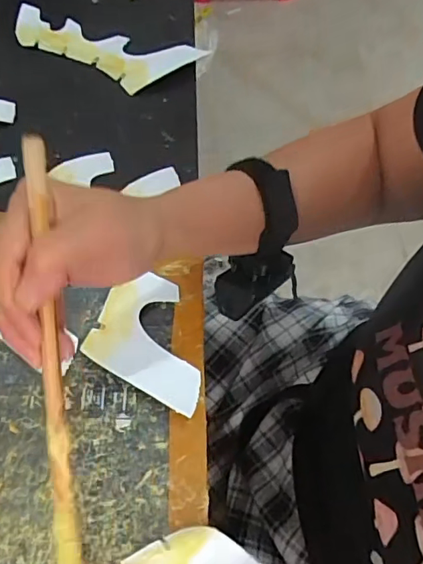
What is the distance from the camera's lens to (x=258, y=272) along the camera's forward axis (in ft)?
1.213

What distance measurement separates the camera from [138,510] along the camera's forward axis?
0.339m

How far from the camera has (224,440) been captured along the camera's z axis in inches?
20.10

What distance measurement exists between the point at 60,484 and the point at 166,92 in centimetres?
40.3

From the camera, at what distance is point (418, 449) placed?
0.786ft

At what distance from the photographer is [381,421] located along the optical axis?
260mm

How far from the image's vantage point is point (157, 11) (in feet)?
2.141

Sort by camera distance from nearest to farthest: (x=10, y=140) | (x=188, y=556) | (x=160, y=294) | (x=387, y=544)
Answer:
1. (x=387, y=544)
2. (x=188, y=556)
3. (x=160, y=294)
4. (x=10, y=140)

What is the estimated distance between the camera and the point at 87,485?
344mm

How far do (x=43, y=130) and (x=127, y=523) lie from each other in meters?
0.380

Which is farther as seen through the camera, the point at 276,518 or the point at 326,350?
the point at 326,350

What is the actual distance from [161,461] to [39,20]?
509 mm

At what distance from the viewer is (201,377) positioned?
0.388 metres

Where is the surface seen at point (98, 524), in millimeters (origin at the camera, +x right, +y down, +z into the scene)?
(-76, 162, 332)

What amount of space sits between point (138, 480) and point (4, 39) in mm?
503

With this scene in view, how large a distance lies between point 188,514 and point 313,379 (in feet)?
0.671

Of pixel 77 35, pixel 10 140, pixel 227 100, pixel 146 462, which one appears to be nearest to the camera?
pixel 146 462

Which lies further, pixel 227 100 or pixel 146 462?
pixel 227 100

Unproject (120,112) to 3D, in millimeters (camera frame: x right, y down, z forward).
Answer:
(-93, -171, 527)

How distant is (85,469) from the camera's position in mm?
350

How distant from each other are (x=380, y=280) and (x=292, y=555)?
1028 mm

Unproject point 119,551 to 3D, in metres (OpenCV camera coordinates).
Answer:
(-0.060, 0.175, 0.321)

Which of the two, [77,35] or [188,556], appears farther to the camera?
[77,35]
